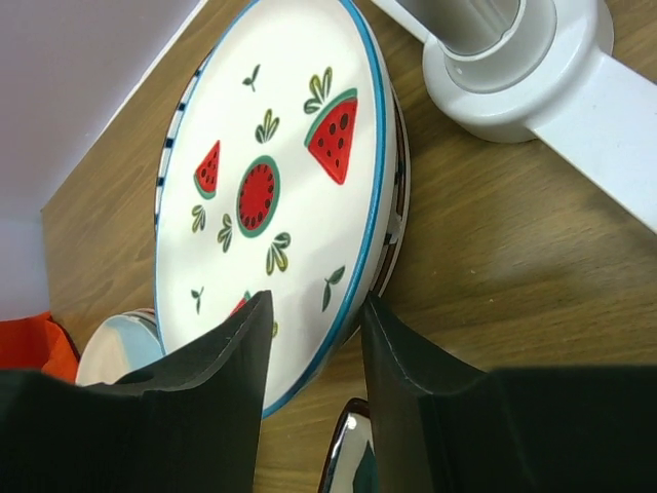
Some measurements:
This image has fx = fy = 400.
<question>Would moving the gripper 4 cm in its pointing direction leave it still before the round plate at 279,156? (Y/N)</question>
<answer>Y</answer>
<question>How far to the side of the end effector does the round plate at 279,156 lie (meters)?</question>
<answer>It's 0.019 m to the left.</answer>
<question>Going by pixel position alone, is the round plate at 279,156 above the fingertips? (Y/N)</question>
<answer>Y.</answer>
